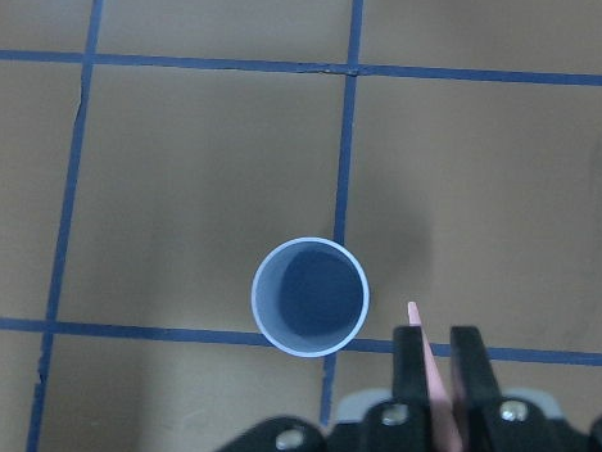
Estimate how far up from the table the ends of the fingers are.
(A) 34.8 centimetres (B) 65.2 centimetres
(A) 34.8 centimetres
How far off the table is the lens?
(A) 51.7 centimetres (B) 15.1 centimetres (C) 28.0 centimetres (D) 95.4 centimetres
(A) 51.7 centimetres
